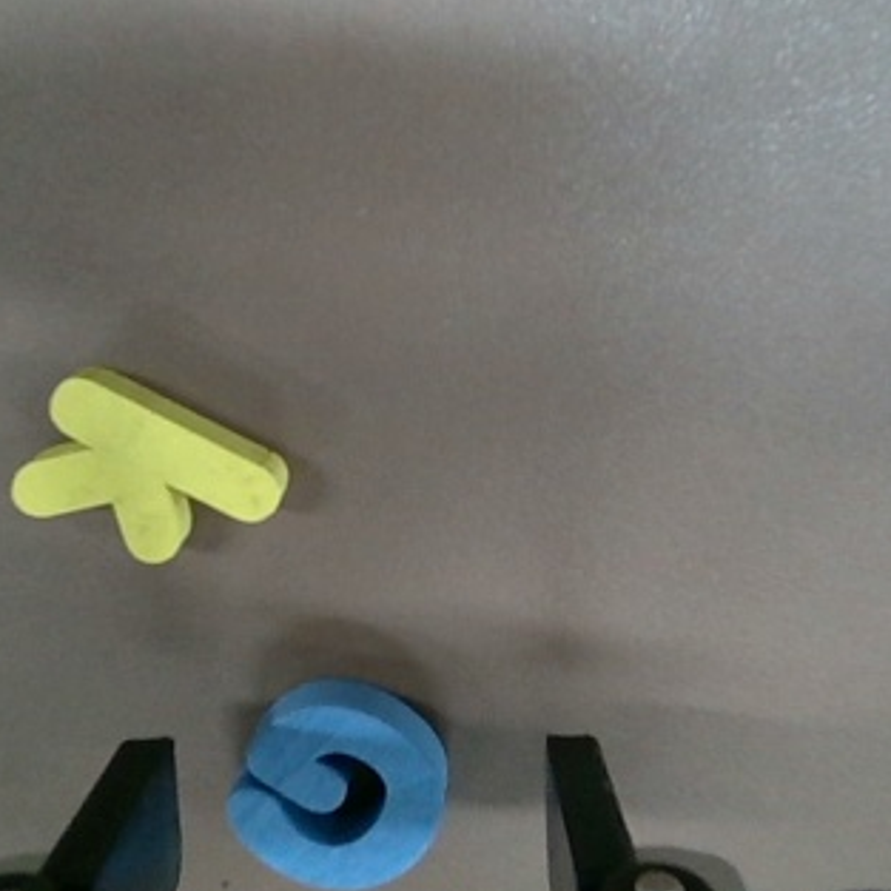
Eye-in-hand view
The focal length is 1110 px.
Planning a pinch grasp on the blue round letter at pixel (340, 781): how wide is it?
3.0 centimeters

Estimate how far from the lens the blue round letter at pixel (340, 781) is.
16.3 centimeters

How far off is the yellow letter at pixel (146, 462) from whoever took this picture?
14.9 centimeters

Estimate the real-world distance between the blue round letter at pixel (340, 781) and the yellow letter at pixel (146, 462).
5.6 centimeters

